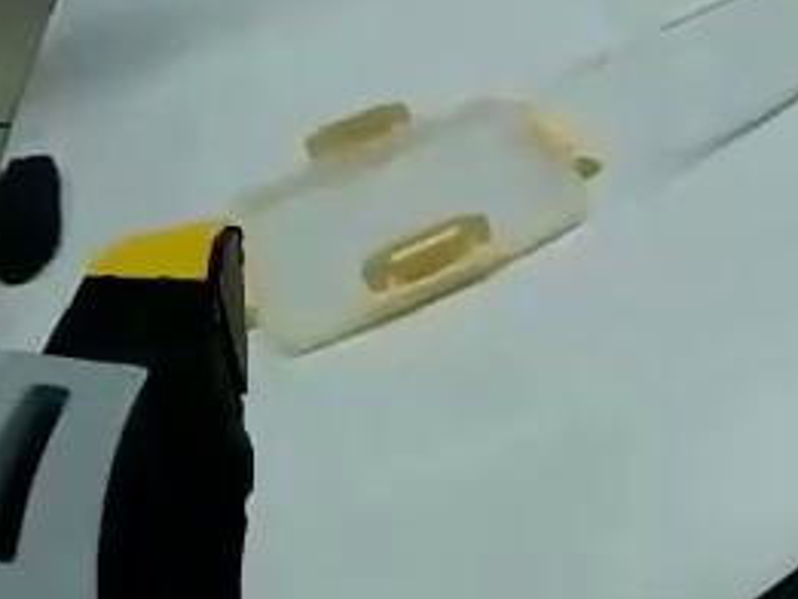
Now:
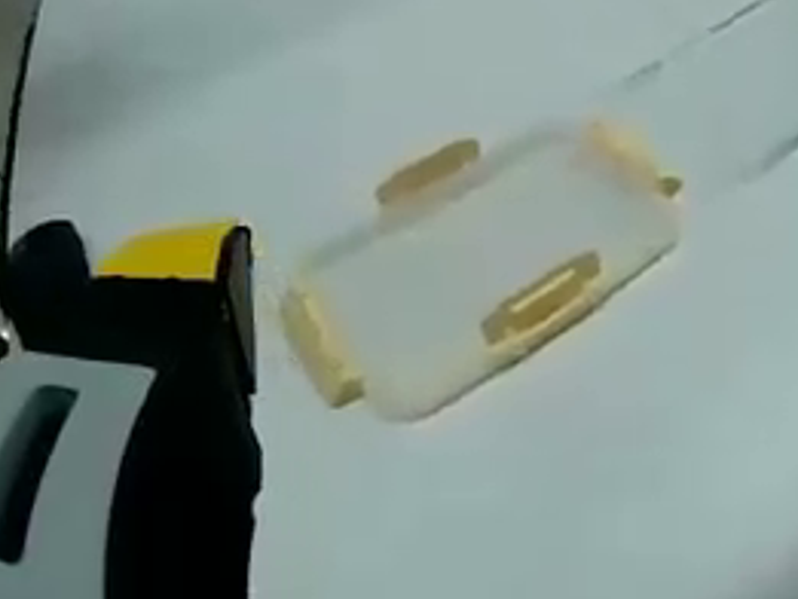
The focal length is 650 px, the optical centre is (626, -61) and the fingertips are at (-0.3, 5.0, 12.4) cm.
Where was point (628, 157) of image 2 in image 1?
[552, 138]
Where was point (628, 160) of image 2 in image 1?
[552, 141]
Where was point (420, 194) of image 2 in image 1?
[349, 151]
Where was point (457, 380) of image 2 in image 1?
[346, 322]
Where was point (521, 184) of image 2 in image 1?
[449, 153]
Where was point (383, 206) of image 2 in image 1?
[313, 159]
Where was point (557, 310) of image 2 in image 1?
[447, 266]
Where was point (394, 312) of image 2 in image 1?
[302, 254]
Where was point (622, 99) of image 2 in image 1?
[561, 85]
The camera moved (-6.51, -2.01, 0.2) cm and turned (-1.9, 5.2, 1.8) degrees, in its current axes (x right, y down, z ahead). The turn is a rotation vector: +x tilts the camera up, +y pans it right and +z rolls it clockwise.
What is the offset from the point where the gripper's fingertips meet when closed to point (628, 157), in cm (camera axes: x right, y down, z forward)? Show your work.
Match in image 1: (552, 138)
Lens distortion: small
With the camera's turn undone = (552, 138) rotated by (1.9, -5.2, -1.8) degrees = (498, 120)
Parallax in x = 498 - 628 = -130 px
Pixels from centre = 498 - 626 = -128 px
Depth = (focal length * move right - pixels from centre * move ahead) / parallax = (650 * (-6.51) - (-128) * 0.2) / (-130) = (-4231.5 - (-25.6)) / (-130) = -4205.9 / (-130) = 32.4 cm
Right of the camera: about 0.1 cm
Down from the camera: about 11.3 cm
Offset = (right, down, depth) - fingertips = (0.1, 11.3, 32.4) - (-0.3, 5.0, 12.4) = (0.4, 6.3, 20.0) cm
Would closing now pinch that exact spot? no
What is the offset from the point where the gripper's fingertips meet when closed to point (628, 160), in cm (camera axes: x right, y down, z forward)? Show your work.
Match in image 1: (552, 141)
Lens distortion: small
With the camera's turn undone = (552, 141) rotated by (1.9, -5.2, -1.8) degrees = (499, 123)
Parallax in x = 499 - 628 = -129 px
Pixels from centre = 499 - 626 = -127 px
Depth = (focal length * move right - pixels from centre * move ahead) / parallax = (650 * (-6.51) - (-127) * 0.2) / (-129) = (-4231.5 - (-25.4)) / (-129) = -4206.1 / (-129) = 32.6 cm
Right of the camera: about 0.1 cm
Down from the camera: about 11.6 cm
Offset = (right, down, depth) - fingertips = (0.1, 11.6, 32.6) - (-0.3, 5.0, 12.4) = (0.4, 6.6, 20.2) cm
Would closing now pinch that exact spot? no
